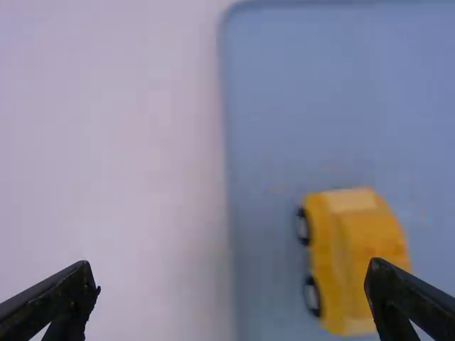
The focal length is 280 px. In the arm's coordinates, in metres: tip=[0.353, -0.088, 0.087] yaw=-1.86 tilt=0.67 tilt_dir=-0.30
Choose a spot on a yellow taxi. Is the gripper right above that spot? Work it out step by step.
Yellow taxi: pixel (345, 252)
Going straight down, the gripper lands at: (229, 253)
Offset right in the picture ≈ 0.069 m
Offset up in the picture ≈ 0.003 m
Picture right, in the arm's axes = (cos(yaw), sin(yaw)) = (cos(-1.86), sin(-1.86)) = (-0.285, -0.958)
Picture up, in the arm's axes = (-sin(yaw), cos(yaw)) = (0.958, -0.285)
Move = offset right × picture right + offset up × picture up = 0.069 × (-0.285, -0.958) + 0.003 × (0.958, -0.285) = (-0.017, -0.067) m
New position = tip + move = (0.353, -0.088) + (-0.017, -0.067) = (0.336, -0.155) m
Distance to move = √((-0.017)² + (-0.067)²) = 0.069 m
Lined up (within 0.02 m)? 0.069 ≥ 0.02, so no
